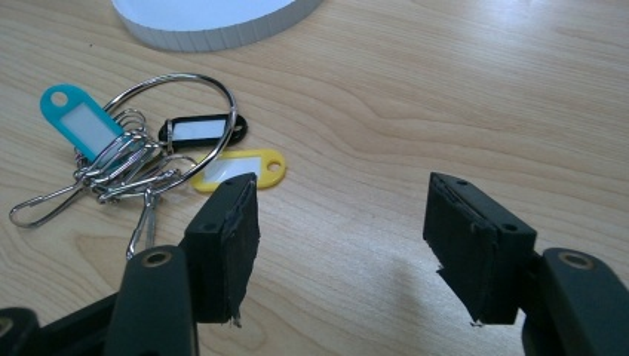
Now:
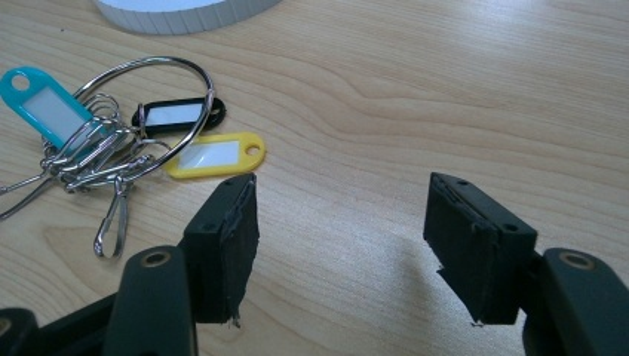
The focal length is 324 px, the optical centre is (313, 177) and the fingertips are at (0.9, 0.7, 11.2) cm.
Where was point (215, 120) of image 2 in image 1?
[238, 136]
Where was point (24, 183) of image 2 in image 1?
[58, 193]
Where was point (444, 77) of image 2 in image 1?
[456, 100]
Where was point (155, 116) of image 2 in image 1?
[180, 131]
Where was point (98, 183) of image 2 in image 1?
[128, 194]
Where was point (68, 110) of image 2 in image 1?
[102, 125]
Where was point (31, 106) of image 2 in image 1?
[68, 120]
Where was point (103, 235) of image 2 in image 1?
[134, 245]
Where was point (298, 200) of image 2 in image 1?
[317, 216]
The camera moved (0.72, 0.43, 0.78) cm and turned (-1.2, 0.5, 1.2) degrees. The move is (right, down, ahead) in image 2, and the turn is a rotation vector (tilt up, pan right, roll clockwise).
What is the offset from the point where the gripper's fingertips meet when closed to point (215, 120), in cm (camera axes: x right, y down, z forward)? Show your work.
Match in image 1: (238, 136)
Lens distortion: small
With the camera's turn undone = (238, 136) rotated by (1.2, -0.5, -1.2) degrees = (234, 131)
Parallax in x = 234 - 215 = 19 px
Pixels from centre = 234 - 313 = -79 px
Depth = (focal length * move right - pixels from centre * move ahead) / parallax = (324 * 0.72 - (-79) * 0.78) / 19 = (233.28 - (-61.62)) / 19 = 294.9 / 19 = 15.5 cm
Right of the camera = (x - centre x) * depth / focal length = (215 - 313) * 15.5 / 324 = -4.7 cm
Down from the camera = (y - centre y) * depth / focal length = (120 - 177) * 15.5 / 324 = -2.7 cm
Offset = (right, down, depth) - fingertips = (-4.7, -2.7, 15.5) - (0.9, 0.7, 11.2) = (-5.6, -3.4, 4.3) cm
Between the fingers? no
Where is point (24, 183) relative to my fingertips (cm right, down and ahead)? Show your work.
Match in image 1: (58, 193)
Lens distortion: small
With the camera's turn undone = (58, 193) rotated by (1.2, -0.5, -1.2) degrees = (54, 192)
Parallax in x = 54 - 24 = 30 px
Pixels from centre = 54 - 313 = -259 px
Depth = (focal length * move right - pixels from centre * move ahead) / parallax = (324 * 0.72 - (-259) * 0.78) / 30 = (233.28 - (-202.02)) / 30 = 435.3 / 30 = 14.5 cm
Right of the camera ~ -13.1 cm
Down from the camera ~ 0.3 cm
Offset = (right, down, depth) - fingertips = (-13.1, 0.3, 14.5) - (0.9, 0.7, 11.2) = (-14.0, -0.4, 3.3) cm
Between the fingers? no
